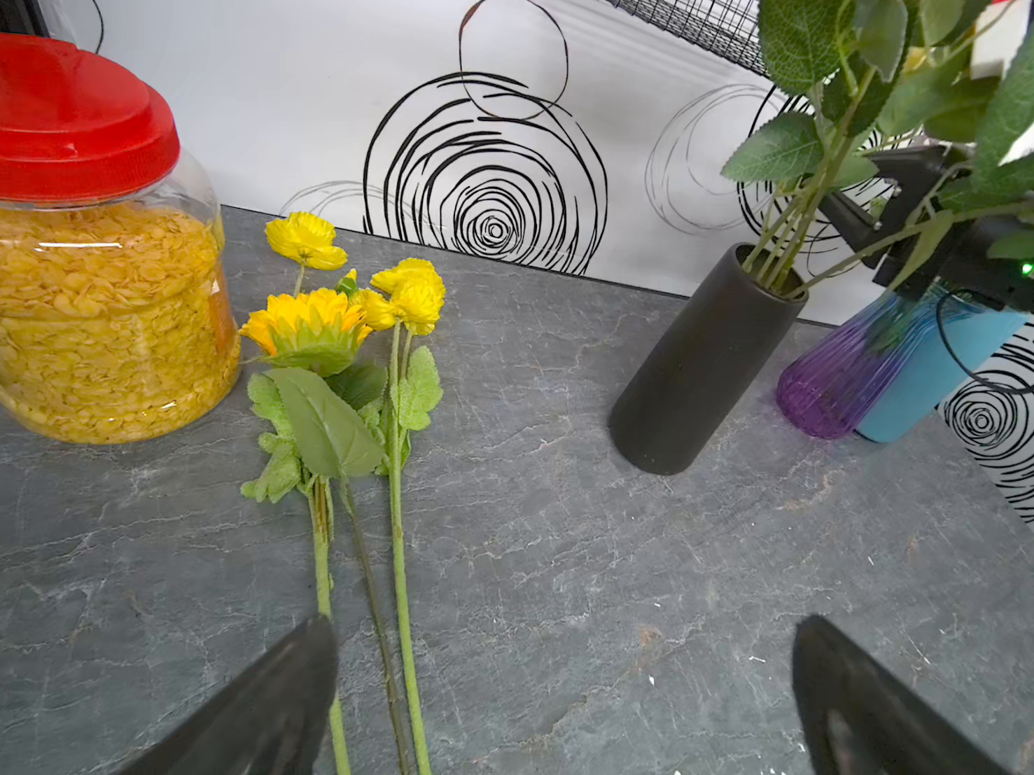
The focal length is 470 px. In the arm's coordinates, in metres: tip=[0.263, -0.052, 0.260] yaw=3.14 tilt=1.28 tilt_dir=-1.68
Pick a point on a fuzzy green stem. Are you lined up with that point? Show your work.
Fuzzy green stem: pixel (396, 430)
Where the gripper would land if lowered straight down: below the image
Offset right in the image ≈ -0.063 m
Offset up in the image ≈ 0.205 m
Image right, in the arm's axes = (cos(yaw), sin(yaw)) = (cos(3.14), sin(3.14)) = (-1.000, 0.002)
Image up, in the arm's axes = (-sin(yaw), cos(yaw)) = (-0.002, -1.000)
Move = offset right × image right + offset up × image up = -0.063 × (-1.000, 0.002) + 0.205 × (-0.002, -1.000) = (0.063, -0.205) m
Goal = tip + move = (0.263, -0.052) + (0.063, -0.205) = (0.326, -0.257) m
Length of the move = √(0.063² + (-0.205)²) = 0.214 m
Lined up (within 0.02 m)? 0.214 ≥ 0.02, so no
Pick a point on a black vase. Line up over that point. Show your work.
Black vase: pixel (722, 337)
Where the gripper would land if lowered straight down: below the image
Offset right in the image ≈ 0.160 m
Offset up in the image ≈ 0.237 m
Image right, in the arm's axes = (cos(yaw), sin(yaw)) = (cos(3.14), sin(3.14)) = (-1.000, 0.002)
Image up, in the arm's axes = (-sin(yaw), cos(yaw)) = (-0.002, -1.000)
Move = offset right × image right + offset up × image up = 0.160 × (-1.000, 0.002) + 0.237 × (-0.002, -1.000) = (-0.160, -0.237) m
Goal = tip + move = (0.263, -0.052) + (-0.160, -0.237) = (0.103, -0.289) m
Length of the move = √((-0.160)² + (-0.237)²) = 0.286 m
Lined up already (within 0.02 m)? 0.286 ≥ 0.02, so no
